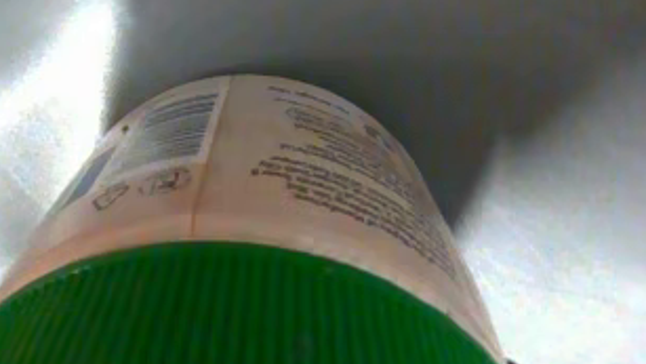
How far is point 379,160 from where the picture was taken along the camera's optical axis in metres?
0.105

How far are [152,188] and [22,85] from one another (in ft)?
0.173

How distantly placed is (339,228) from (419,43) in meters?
0.052

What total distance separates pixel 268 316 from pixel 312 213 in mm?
18

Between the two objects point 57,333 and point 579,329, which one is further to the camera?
point 579,329

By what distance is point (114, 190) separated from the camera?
3.22 inches

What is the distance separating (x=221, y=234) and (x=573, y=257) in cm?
8.8

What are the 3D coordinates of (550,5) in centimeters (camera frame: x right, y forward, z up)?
(3.6, 11.7, 2.9)

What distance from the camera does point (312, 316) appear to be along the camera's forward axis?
0.211 feet

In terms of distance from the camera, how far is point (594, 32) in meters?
0.119

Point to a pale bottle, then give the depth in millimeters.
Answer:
[245, 188], 80 millimeters

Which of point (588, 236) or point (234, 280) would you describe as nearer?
point (234, 280)

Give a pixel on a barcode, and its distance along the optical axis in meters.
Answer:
(165, 135), 0.096 meters

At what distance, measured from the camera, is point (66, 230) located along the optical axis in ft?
0.254

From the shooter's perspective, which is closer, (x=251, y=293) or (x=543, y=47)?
(x=251, y=293)

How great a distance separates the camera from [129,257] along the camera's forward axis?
0.068m

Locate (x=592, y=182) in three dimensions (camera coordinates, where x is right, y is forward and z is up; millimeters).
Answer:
(47, 131, 0)

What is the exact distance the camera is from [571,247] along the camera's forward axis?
13.6 cm

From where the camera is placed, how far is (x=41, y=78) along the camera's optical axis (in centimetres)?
11.6
